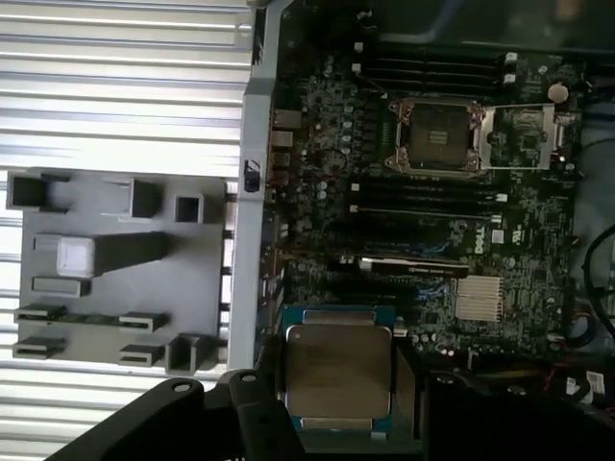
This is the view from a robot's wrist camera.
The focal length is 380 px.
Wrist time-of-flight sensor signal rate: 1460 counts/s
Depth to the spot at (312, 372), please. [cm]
15.4 cm
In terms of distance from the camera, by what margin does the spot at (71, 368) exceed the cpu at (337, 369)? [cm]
26.8 cm
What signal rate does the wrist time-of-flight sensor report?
1460 counts/s
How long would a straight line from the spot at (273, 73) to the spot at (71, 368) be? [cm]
39.3 cm
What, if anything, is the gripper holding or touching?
The gripper is holding a square computer processor with a metallic top.
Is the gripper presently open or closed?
Closed on an object
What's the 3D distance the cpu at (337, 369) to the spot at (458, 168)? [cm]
29.1 cm
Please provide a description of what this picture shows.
The picture shows a robot gripper holding a square processor chip above a computer motherboard with an open socket, with a dark grey fixture resting on a ridged metallic surface to the left.
